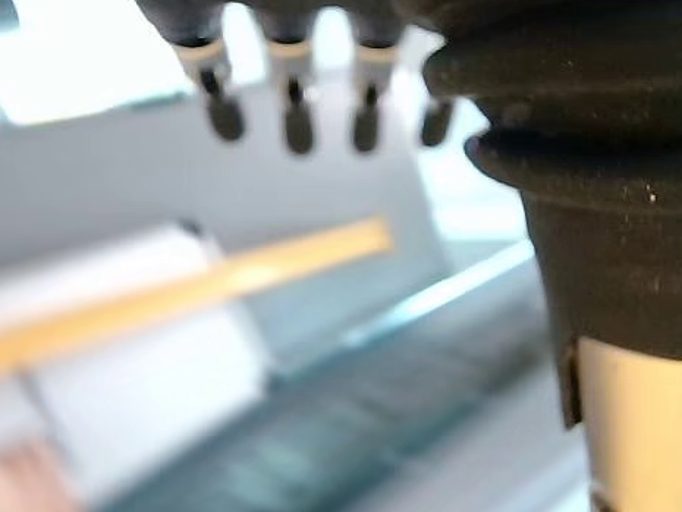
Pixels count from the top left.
Give me the depth of pixel (597, 5). Give it in inches.
Answer: 1.9 inches
Determine whether pixel (276, 57) is positioned farther from the camera than pixel (605, 13). Return a boolean.
Answer: True
Does pixel (517, 47) lie beyond 1 inch of the camera? Return a boolean.
Answer: True
In this picture, how far from the camera is pixel (571, 371) (inches)?
Answer: 3.0 inches
